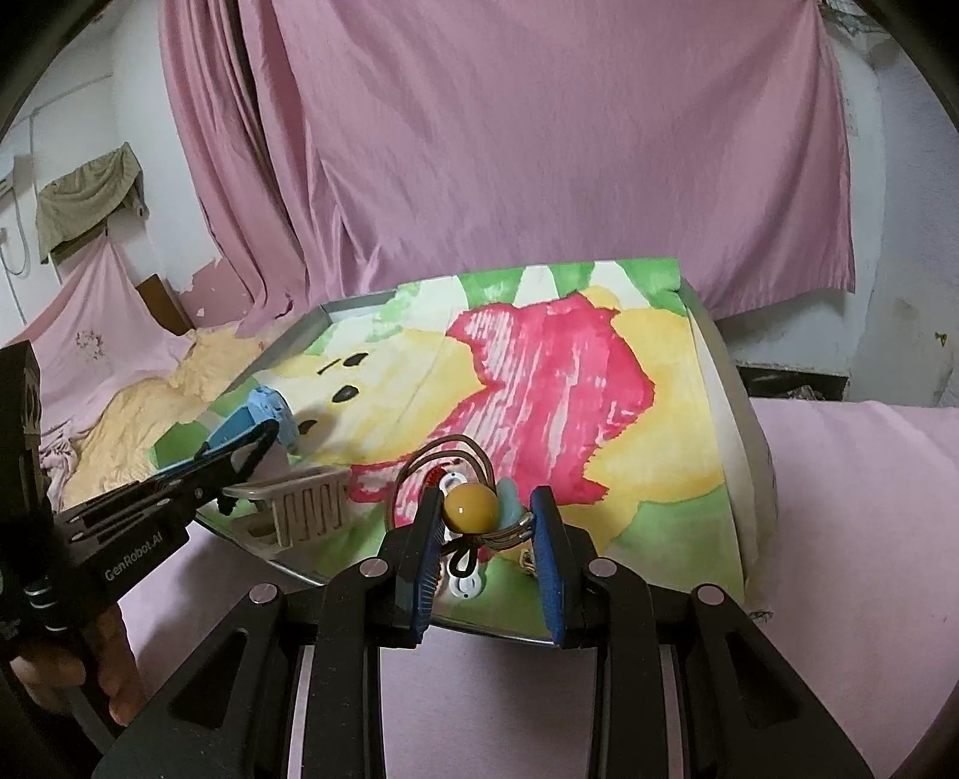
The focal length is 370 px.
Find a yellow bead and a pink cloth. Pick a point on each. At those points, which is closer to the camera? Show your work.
Yellow bead: at (471, 507), depth ≈ 10.4 cm
Pink cloth: at (437, 139), depth ≈ 70.3 cm
Depths: 10.4 < 70.3
Answer: yellow bead
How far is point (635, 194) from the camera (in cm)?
68.5
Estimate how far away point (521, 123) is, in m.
0.649
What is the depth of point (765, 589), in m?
0.084
